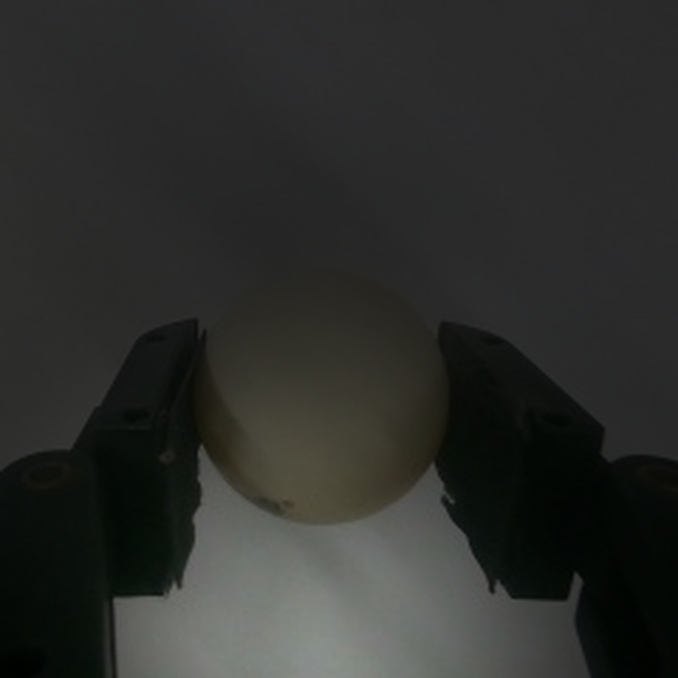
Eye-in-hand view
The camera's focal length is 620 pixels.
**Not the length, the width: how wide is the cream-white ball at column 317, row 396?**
Around 1.5 inches.

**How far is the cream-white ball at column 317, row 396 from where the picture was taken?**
Around 3.4 inches.

